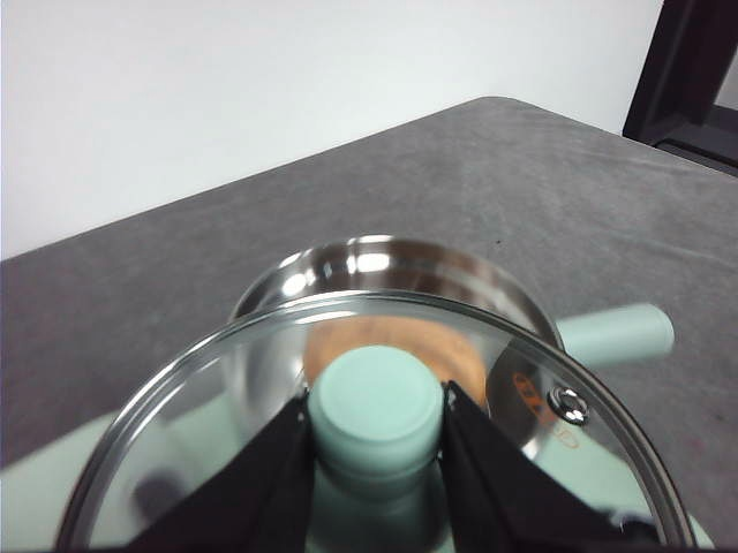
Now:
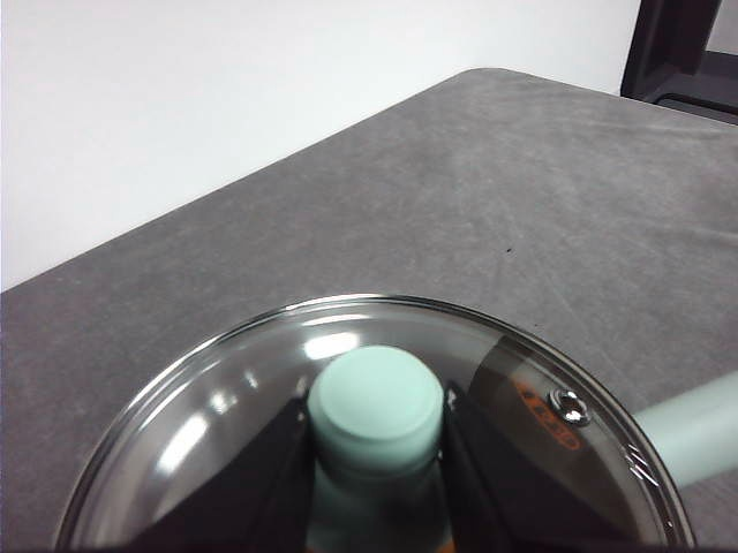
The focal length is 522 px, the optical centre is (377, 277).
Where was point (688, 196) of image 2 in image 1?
[652, 217]
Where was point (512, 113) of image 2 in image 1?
[516, 136]
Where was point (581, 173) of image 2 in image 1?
[567, 190]
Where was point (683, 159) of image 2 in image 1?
[653, 188]
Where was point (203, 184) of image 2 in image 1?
[252, 166]
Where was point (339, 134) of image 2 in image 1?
[367, 138]
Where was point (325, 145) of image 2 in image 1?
[355, 146]
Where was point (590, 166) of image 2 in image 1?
[575, 185]
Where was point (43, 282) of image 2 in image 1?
[120, 227]
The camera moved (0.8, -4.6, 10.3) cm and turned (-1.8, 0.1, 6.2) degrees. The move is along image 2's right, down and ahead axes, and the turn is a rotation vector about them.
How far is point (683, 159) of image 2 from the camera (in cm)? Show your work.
Same point in image 1: (653, 188)
Lens distortion: small
Corrected for the turn = (653, 188) rotated by (1.8, -0.1, -6.2) degrees = (642, 142)
Disparity in x = 642 - 683 = -41 px
Pixels from centre = 642 - 377 = 265 px
Depth = (focal length * move right - pixels from centre * move ahead) / disparity = (522 * 0.8 - 265 * 10.3) / (-41) = (417.6 - 2729.5) / (-41) = -2311.9 / (-41) = 56.4 cm
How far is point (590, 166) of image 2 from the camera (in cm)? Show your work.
Same point in image 1: (575, 185)
Lens distortion: small
Corrected for the turn = (575, 185) rotated by (1.8, -0.1, -6.2) degrees = (563, 147)
Disparity in x = 563 - 590 = -27 px
Pixels from centre = 563 - 377 = 186 px
Depth = (focal length * move right - pixels from centre * move ahead) / disparity = (522 * 0.8 - 186 * 10.3) / (-27) = (417.6 - 1915.8) / (-27) = -1498.2 / (-27) = 55.5 cm
